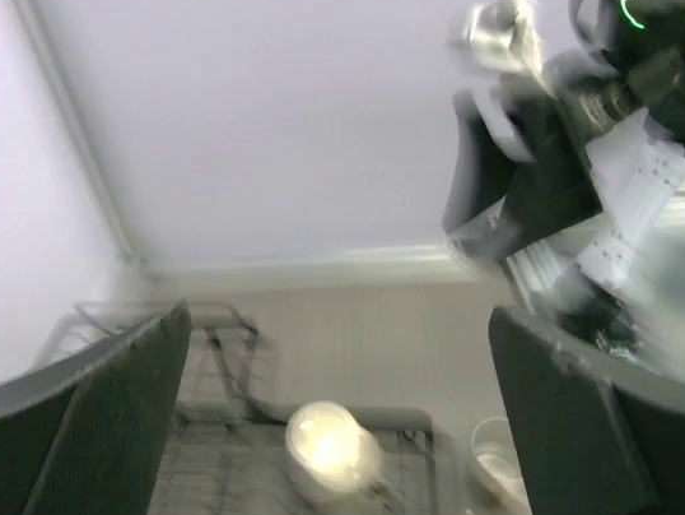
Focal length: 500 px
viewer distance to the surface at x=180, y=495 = 0.661 metres
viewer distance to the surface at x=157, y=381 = 0.123 metres
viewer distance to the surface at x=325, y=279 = 0.980 metres
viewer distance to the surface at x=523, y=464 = 0.121 metres
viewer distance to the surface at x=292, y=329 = 0.886 metres
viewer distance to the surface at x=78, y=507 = 0.087 metres
